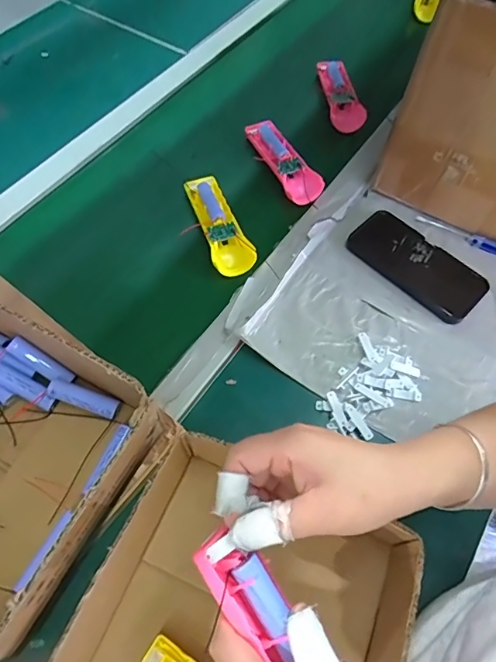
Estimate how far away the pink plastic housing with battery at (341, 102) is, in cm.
68.7
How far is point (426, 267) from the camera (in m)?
0.566
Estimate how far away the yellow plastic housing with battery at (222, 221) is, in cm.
58.2
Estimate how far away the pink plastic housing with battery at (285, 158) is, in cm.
63.5
